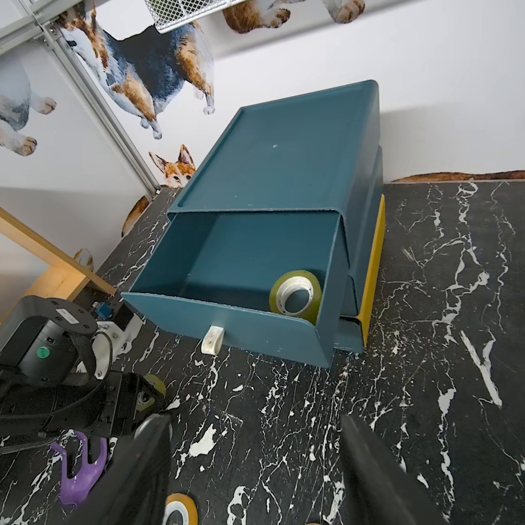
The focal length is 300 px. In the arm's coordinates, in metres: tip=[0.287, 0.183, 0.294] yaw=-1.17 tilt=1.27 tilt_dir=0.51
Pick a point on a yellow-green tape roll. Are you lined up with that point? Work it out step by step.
Yellow-green tape roll: pixel (297, 281)
Going straight down, the gripper lands: below the picture
Gap right in the picture ≈ -0.002 m
Gap up in the picture ≈ 0.150 m
Picture right, in the arm's axes = (cos(yaw), sin(yaw)) = (cos(-1.17), sin(-1.17)) = (0.390, -0.921)
Picture up, in the arm's axes = (-sin(yaw), cos(yaw)) = (0.921, 0.390)
Move = gap right * picture right + gap up * picture up = -0.002 * (0.390, -0.921) + 0.150 * (0.921, 0.390) = (0.137, 0.060) m
Target = tip + move = (0.287, 0.183) + (0.137, 0.060) = (0.424, 0.243) m
Distance to move = sqrt(0.137^2 + 0.060^2) = 0.150 m
Lined up (within 0.02 m)? 0.150 >= 0.02, so no
